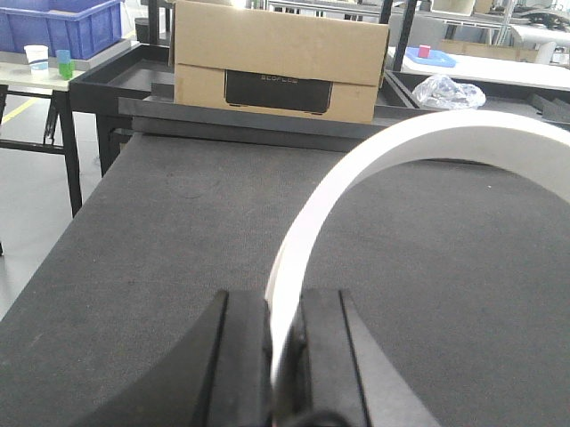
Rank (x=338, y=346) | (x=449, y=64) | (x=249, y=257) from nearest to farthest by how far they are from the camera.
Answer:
(x=338, y=346) → (x=249, y=257) → (x=449, y=64)

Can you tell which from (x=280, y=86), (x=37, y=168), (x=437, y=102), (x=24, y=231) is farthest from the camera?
(x=37, y=168)

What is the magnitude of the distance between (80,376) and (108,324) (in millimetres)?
75

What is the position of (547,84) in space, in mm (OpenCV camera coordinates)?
(1348, -533, 2190)

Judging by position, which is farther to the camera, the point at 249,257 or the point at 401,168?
the point at 401,168

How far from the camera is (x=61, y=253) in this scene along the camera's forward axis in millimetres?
647

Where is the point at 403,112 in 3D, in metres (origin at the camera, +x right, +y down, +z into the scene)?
(0.363, -0.225, 1.237)

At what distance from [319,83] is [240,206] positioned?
38.2cm

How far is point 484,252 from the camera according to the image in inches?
29.76

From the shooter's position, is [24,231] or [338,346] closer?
[338,346]

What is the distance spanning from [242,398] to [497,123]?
0.113m

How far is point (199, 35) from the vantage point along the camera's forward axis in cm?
95.8

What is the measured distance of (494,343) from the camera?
572 millimetres

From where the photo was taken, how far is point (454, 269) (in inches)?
27.66

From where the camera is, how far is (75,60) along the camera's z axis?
5.036 feet

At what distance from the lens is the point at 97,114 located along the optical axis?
4.829 ft

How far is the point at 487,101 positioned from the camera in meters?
1.928

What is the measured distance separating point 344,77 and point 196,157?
1.242 ft

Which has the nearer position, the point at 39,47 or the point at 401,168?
the point at 401,168

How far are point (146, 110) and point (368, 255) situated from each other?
1.976 feet

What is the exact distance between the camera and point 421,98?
1.772m

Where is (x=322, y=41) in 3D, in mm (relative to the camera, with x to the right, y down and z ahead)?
(106, -331, 966)

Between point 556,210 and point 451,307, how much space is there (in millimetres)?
458
